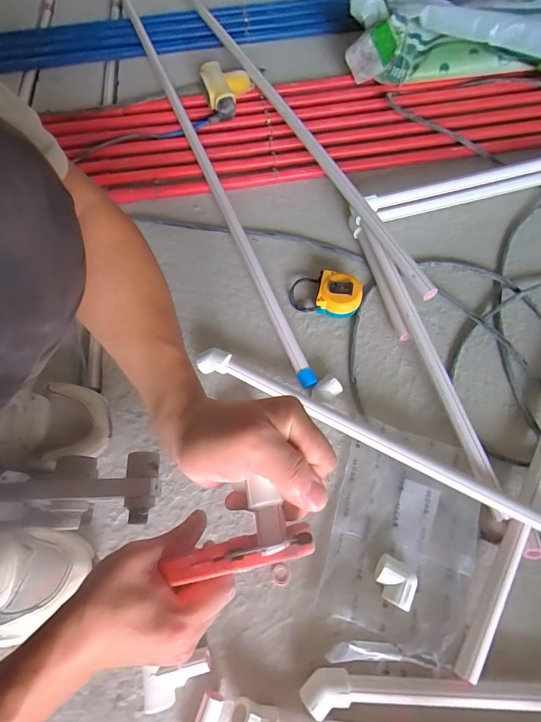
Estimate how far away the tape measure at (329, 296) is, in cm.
55.7
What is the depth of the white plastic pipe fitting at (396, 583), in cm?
40.3
